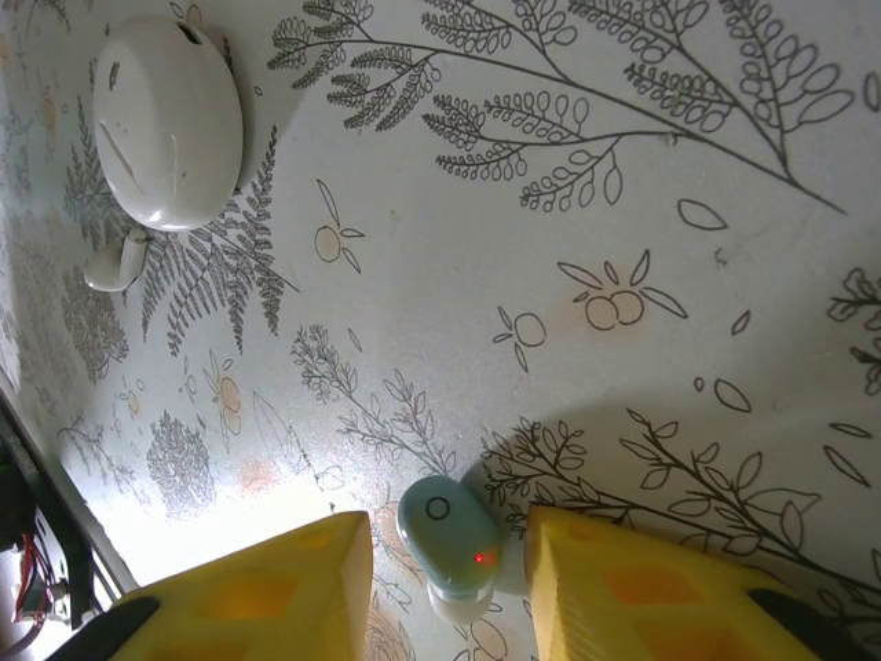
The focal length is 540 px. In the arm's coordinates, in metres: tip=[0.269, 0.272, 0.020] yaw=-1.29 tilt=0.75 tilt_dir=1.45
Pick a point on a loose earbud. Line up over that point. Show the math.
Loose earbud: pixel (450, 530)
Where the gripper would land: (451, 535)
Error right in the picture ≈ -0.001 m
Error up in the picture ≈ 0.000 m
Picture right, in the arm's axes = (cos(yaw), sin(yaw)) = (cos(-1.29), sin(-1.29)) = (0.277, -0.961)
Picture up, in the arm's axes = (-sin(yaw), cos(yaw)) = (0.961, 0.277)
Move = error right * picture right + error up * picture up = -0.001 * (0.277, -0.961) + 0.000 * (0.961, 0.277) = (0.000, 0.001) m
Target = tip + move = (0.269, 0.272) + (0.000, 0.001) = (0.269, 0.273) m
Length of the move = sqrt(0.000^2 + 0.001^2) = 0.001 m
Lined up before moving (within 0.02 m)? 0.001 < 0.02, so yes
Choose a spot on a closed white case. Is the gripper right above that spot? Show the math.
Closed white case: pixel (168, 117)
Where the gripper would land: (451, 535)
Error right in the picture ≈ -0.069 m
Error up in the picture ≈ 0.078 m
Picture right, in the arm's axes = (cos(yaw), sin(yaw)) = (cos(-1.29), sin(-1.29)) = (0.277, -0.961)
Picture up, in the arm's axes = (-sin(yaw), cos(yaw)) = (0.961, 0.277)
Move = error right * picture right + error up * picture up = -0.069 * (0.277, -0.961) + 0.078 * (0.961, 0.277) = (0.056, 0.088) m
Target = tip + move = (0.269, 0.272) + (0.056, 0.088) = (0.325, 0.360) m
Length of the move = sqrt(0.056^2 + 0.088^2) = 0.104 m
Lined up (within 0.02 m)? 0.104 >= 0.02, so no
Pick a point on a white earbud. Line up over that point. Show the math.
White earbud: pixel (113, 262)
Where the gripper would land: (451, 535)
Error right in the picture ≈ -0.149 m
Error up in the picture ≈ 0.045 m
Picture right, in the arm's axes = (cos(yaw), sin(yaw)) = (cos(-1.29), sin(-1.29)) = (0.277, -0.961)
Picture up, in the arm's axes = (-sin(yaw), cos(yaw)) = (0.961, 0.277)
Move = error right * picture right + error up * picture up = -0.149 * (0.277, -0.961) + 0.045 * (0.961, 0.277) = (0.002, 0.156) m
Target = tip + move = (0.269, 0.272) + (0.002, 0.156) = (0.271, 0.428) m
Length of the move = sqrt(0.002^2 + 0.156^2) = 0.156 m
Lined up before moving (within 0.02 m)? 0.156 >= 0.02, so no
